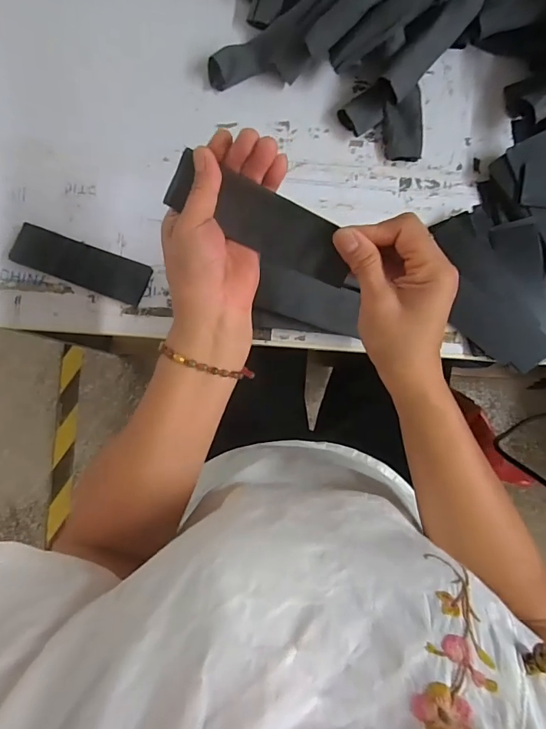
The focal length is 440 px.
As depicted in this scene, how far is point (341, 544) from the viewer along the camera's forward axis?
0.259 m

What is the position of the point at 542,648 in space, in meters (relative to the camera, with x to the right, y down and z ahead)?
(0.131, 0.138, 0.217)

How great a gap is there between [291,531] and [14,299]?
1.346 ft

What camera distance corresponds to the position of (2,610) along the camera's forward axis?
242mm

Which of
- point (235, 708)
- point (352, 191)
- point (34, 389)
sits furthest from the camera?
point (34, 389)

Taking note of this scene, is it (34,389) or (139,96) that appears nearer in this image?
(139,96)

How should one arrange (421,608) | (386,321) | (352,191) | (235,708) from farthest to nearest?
(352,191)
(386,321)
(421,608)
(235,708)

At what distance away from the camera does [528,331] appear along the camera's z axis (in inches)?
19.28

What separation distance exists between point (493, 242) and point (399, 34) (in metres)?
0.239

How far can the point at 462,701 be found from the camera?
0.657ft

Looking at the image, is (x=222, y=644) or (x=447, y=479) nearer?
(x=222, y=644)

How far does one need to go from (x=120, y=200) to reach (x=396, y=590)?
0.467 m

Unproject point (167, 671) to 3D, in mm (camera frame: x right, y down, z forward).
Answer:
(-45, 131, 190)

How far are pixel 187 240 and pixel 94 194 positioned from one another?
259mm

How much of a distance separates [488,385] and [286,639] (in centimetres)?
124.5

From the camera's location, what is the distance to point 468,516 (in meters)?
0.334

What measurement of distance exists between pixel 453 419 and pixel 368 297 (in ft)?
0.368

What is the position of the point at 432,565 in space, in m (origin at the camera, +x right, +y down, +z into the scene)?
(0.091, 0.114, 0.252)

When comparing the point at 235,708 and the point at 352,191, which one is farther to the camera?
the point at 352,191

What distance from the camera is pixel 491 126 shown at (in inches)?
19.95

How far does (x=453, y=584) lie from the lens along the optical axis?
24.2 centimetres

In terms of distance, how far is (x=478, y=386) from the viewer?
1.260m

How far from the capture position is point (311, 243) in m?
0.329
